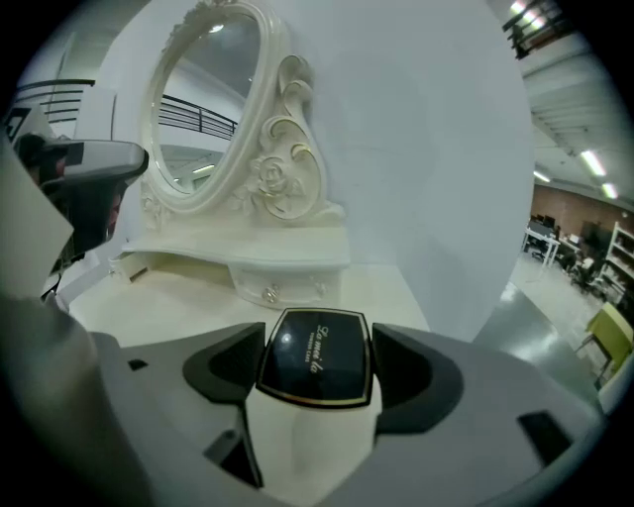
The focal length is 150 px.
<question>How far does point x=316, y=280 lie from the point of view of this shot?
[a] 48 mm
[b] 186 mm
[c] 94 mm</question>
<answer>[b] 186 mm</answer>
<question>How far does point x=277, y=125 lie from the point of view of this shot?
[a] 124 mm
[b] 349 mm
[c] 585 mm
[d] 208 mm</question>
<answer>[d] 208 mm</answer>
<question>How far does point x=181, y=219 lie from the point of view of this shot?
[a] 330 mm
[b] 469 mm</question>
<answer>[a] 330 mm</answer>
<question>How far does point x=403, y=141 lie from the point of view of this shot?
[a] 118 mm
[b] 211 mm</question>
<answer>[b] 211 mm</answer>
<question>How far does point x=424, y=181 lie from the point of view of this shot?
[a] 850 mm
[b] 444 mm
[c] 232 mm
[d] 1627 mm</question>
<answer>[c] 232 mm</answer>
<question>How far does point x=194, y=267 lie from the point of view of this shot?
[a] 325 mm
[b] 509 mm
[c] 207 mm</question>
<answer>[a] 325 mm</answer>
